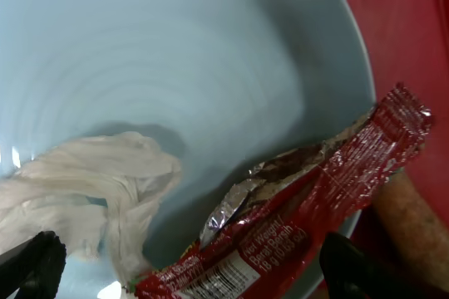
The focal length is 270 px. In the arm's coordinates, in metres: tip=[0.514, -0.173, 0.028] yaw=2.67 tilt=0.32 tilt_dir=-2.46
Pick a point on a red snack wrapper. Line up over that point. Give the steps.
Red snack wrapper: at (307, 188)
Spot straight below the gripper: (181, 212)
Error right in the picture ≈ 0.045 m
Error up in the picture ≈ 0.018 m
Picture right, in the arm's axes = (cos(yaw), sin(yaw)) = (cos(2.67), sin(2.67)) = (-0.891, 0.454)
Picture up, in the arm's axes = (-sin(yaw), cos(yaw)) = (-0.454, -0.891)
Move = error right × picture right + error up × picture up = 0.045 × (-0.891, 0.454) + 0.018 × (-0.454, -0.891) = (-0.048, 0.004) m
New position = tip + move = (0.514, -0.173) + (-0.048, 0.004) = (0.466, -0.169) m
Distance to move = √((-0.048)² + 0.004²) = 0.048 m
Lined up already (within 0.02 m)? 0.048 ≥ 0.02, so no
